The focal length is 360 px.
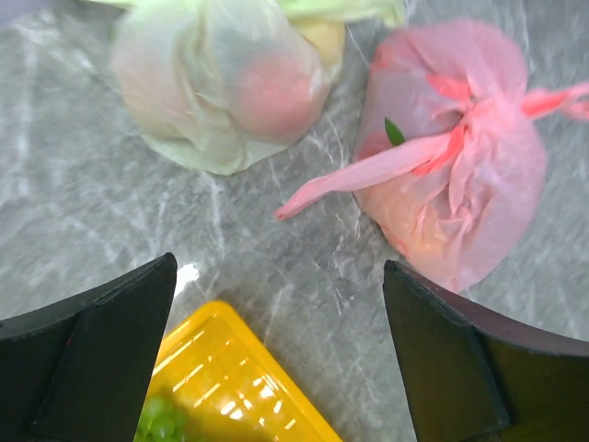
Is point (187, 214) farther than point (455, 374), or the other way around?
point (187, 214)

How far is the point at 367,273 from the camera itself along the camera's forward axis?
0.403 m

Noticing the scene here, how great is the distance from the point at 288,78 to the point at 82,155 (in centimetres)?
22.3

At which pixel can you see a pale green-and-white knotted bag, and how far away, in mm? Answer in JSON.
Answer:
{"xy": [222, 83], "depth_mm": 308}

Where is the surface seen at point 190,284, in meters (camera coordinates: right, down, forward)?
(-0.105, 0.062, 0.365)

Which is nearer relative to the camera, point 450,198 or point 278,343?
point 450,198

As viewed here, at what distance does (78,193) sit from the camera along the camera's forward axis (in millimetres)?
356

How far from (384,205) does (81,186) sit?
30.4cm

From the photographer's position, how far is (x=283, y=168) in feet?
1.319

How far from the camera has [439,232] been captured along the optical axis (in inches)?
13.37

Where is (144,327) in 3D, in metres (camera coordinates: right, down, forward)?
(-0.049, 0.035, 0.119)

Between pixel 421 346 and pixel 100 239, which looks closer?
pixel 421 346

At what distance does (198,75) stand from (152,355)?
0.821 feet

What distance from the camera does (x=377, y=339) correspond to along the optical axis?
395 millimetres

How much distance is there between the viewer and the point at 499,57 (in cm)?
33.8

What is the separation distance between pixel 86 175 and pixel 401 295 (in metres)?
0.347

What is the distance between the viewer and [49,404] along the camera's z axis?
74mm

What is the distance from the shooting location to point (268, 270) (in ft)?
1.254
